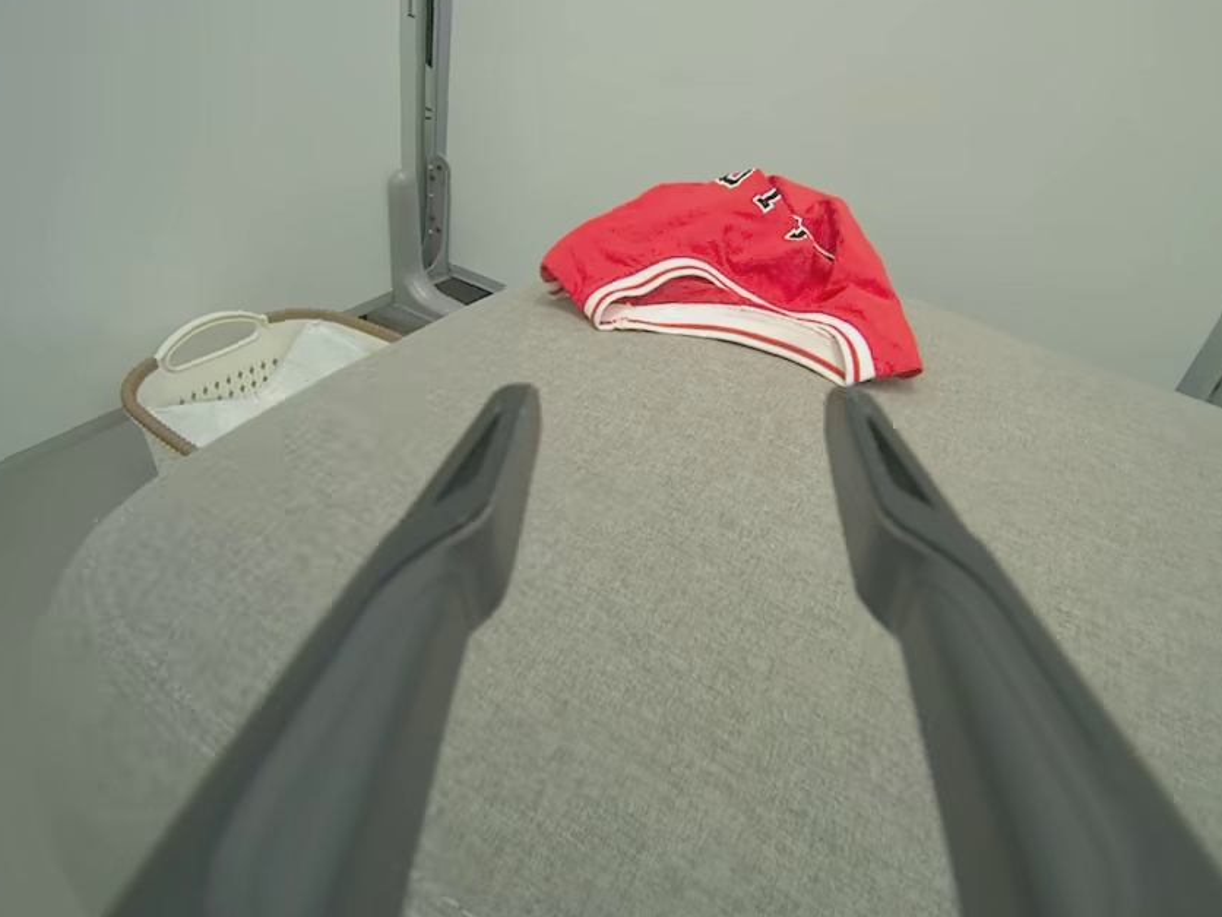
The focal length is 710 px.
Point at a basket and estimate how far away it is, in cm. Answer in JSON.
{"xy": [228, 372], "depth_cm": 72.7}
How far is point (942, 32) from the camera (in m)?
0.70
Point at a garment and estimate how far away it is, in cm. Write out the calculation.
Location: (738, 268)
Edges: (580, 226), (897, 299)
Size in pixels = √((897 − 580)² + (299 − 226)²) = 325 px
Actual size ≈ 21.0 cm
Depth = focal length × actual size ÷ size in pixels = 710 × 21.0 ÷ 325 = 45.9 cm
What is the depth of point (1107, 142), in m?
0.68
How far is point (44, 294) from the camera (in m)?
0.59
